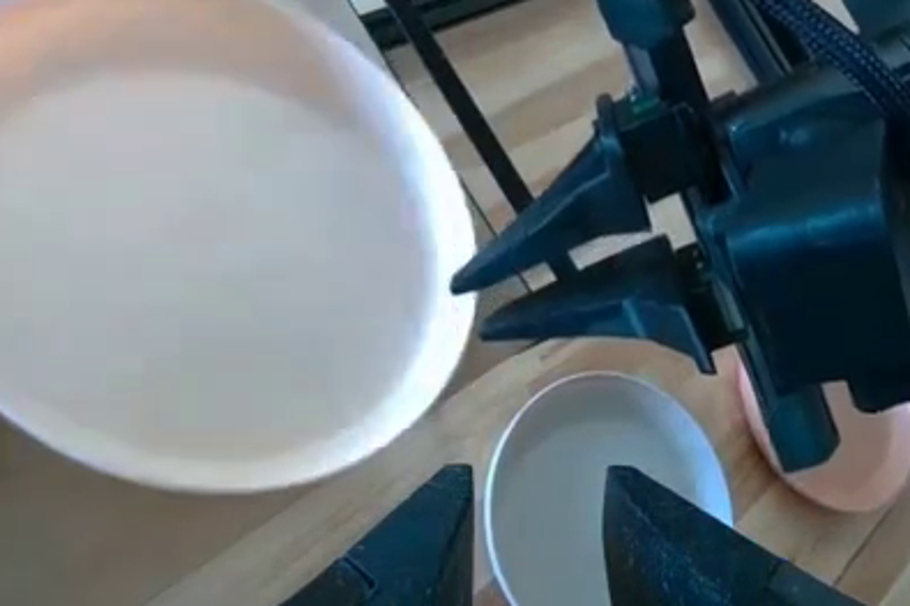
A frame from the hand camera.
Give me the in-plane correction for aiming the gripper at the white plate at [176, 215].
4.7 inches left, 0.7 inches up.
if the hand moves 20 inches straight ahead, does it still fall short of the white plate at [176, 215]
Write 1 for yes and 0 for no.
0
